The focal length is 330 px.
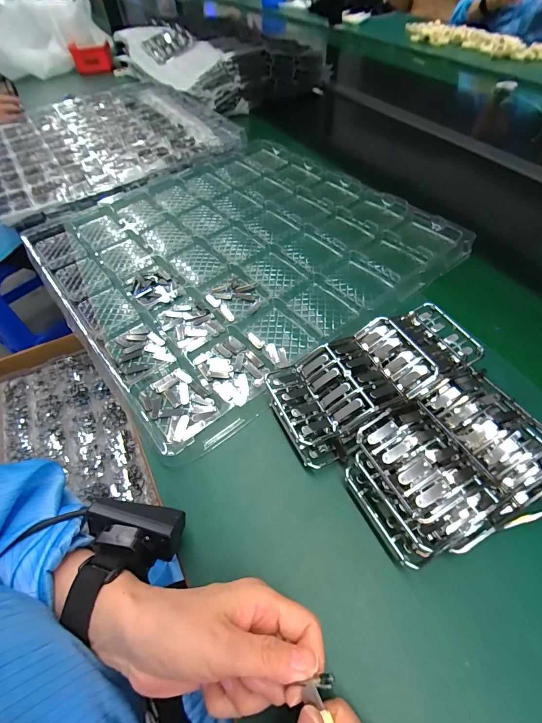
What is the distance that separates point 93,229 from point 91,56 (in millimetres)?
927

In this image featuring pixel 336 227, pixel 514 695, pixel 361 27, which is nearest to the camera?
pixel 514 695

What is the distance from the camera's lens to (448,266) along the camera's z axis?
457 mm

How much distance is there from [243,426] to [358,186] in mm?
471

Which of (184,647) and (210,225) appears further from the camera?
(210,225)

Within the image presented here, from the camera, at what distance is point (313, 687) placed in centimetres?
18.2

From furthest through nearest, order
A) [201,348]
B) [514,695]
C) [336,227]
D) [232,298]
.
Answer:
[336,227] > [232,298] > [201,348] > [514,695]

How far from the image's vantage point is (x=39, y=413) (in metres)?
0.82

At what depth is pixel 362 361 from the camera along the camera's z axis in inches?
13.33

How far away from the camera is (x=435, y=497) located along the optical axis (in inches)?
10.15

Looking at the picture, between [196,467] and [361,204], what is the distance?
19.78 inches

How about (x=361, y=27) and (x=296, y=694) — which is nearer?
(x=296, y=694)

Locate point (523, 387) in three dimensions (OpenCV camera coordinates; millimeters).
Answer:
(266, 27, 352)

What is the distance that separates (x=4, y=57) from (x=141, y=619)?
1.59 m

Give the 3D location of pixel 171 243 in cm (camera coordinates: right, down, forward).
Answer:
(-16.0, -19.0, 53.6)

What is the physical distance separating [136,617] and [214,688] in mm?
65

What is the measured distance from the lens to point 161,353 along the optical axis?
1.331ft

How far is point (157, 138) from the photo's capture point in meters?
0.71

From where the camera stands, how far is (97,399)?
852mm

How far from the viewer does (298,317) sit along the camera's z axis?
0.43m

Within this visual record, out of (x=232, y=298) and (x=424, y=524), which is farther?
(x=232, y=298)

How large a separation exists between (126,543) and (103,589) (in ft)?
0.09

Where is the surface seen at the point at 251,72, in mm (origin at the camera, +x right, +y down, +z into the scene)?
(-48, -709, 820)
